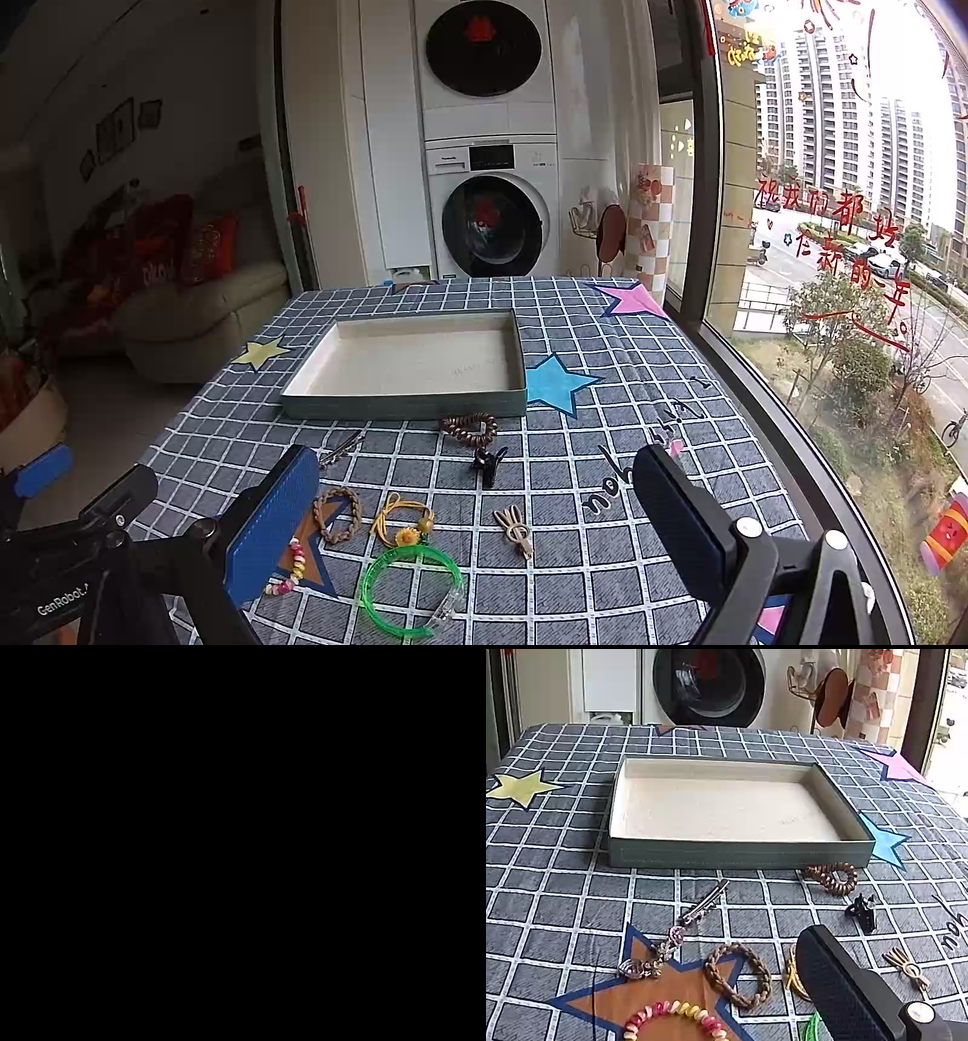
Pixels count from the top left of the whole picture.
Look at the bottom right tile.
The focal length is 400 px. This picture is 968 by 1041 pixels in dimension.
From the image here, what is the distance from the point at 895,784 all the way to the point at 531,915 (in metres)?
0.604

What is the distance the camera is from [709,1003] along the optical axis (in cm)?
27.8

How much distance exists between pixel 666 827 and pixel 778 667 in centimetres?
142.9

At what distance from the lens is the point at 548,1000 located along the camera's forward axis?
0.253m

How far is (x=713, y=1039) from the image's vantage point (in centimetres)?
25.4

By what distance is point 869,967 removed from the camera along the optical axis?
0.323 m

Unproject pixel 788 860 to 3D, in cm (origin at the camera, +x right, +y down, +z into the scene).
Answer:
(6.5, 1.7, 41.5)

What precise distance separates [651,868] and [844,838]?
0.788 ft

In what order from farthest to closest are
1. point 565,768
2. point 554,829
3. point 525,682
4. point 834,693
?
point 834,693, point 525,682, point 565,768, point 554,829

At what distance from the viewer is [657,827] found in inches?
17.85

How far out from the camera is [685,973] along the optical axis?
0.975 ft

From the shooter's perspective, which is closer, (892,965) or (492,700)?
(892,965)

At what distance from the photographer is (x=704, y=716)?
5.290ft

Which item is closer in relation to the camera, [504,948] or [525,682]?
[504,948]

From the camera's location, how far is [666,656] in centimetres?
151.0

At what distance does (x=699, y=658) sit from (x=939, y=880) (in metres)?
1.366

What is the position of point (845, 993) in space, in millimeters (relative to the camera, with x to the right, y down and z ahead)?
(30, 35, 88)
